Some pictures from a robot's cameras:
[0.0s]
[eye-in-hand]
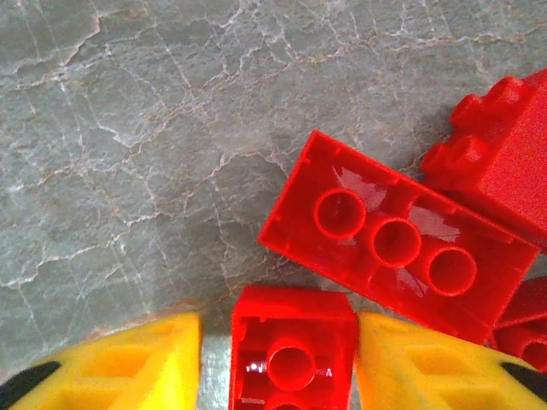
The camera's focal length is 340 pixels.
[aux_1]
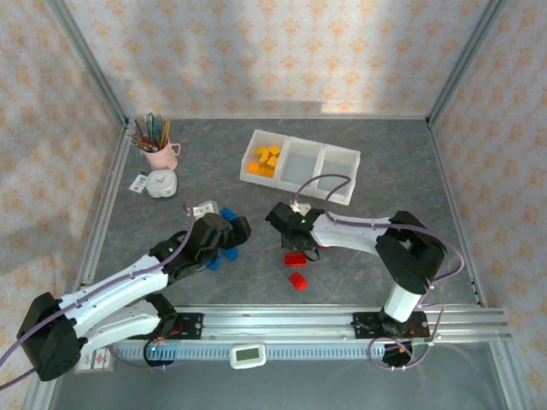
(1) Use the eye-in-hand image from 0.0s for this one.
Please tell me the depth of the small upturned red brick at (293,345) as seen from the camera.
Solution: 8.2 cm
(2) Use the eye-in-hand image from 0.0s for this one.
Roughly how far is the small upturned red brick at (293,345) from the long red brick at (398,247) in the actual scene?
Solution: 3.6 cm
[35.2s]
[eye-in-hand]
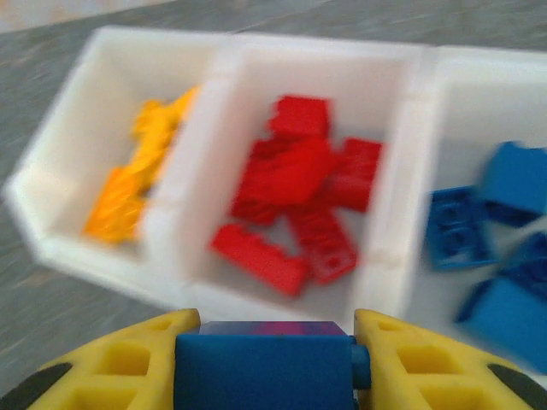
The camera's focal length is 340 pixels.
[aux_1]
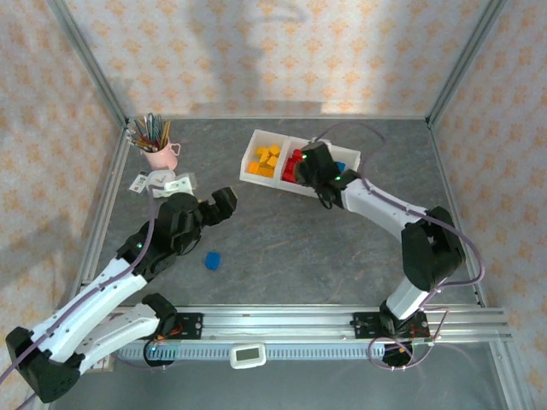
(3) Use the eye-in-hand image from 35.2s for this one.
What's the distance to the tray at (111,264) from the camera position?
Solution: 22.3 cm
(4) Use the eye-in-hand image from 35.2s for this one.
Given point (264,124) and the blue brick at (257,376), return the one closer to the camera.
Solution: the blue brick at (257,376)
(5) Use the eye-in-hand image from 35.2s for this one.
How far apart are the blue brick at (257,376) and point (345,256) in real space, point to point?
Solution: 14.5 cm
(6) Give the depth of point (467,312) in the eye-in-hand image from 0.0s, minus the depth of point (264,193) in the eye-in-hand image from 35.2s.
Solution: -14.6 cm
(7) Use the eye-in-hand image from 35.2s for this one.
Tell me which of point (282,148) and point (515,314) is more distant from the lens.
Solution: point (282,148)
